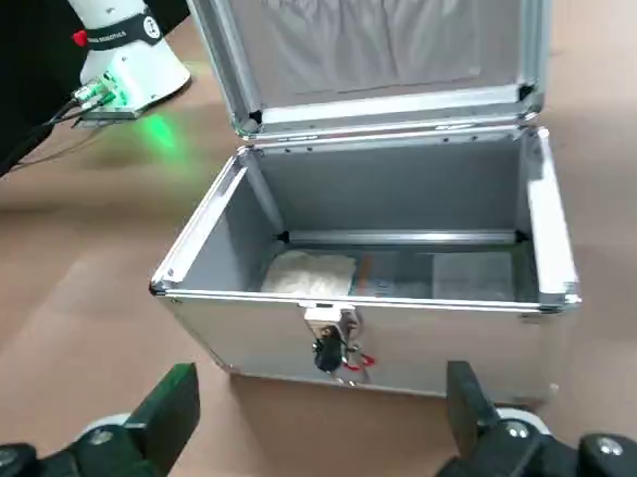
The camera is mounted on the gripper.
measured fingertip distance to the latch seen at (334, 325) (cm) ... 7
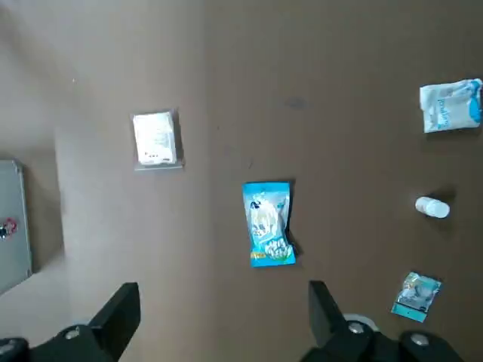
measured fingertip distance to the gauze packet seen at (266, 199) (cm) ... 44
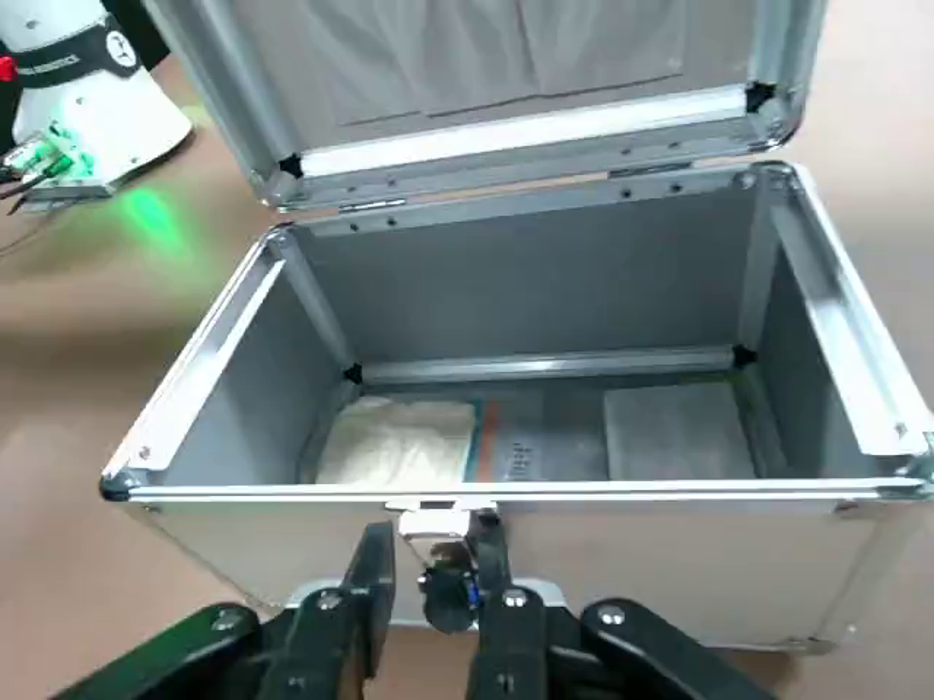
measured fingertip distance to the lid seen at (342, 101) (cm) ... 23
